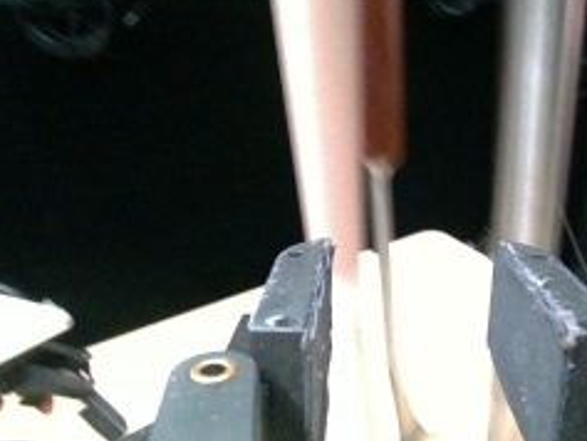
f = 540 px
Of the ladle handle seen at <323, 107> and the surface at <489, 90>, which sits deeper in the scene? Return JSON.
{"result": "surface at <489, 90>"}
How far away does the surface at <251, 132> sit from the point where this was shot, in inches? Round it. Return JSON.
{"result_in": 47}
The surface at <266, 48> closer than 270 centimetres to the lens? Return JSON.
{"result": true}
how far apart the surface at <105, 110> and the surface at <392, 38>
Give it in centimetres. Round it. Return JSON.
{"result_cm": 100}
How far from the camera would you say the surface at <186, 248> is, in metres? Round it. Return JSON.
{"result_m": 1.23}
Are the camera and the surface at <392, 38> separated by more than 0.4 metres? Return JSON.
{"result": false}
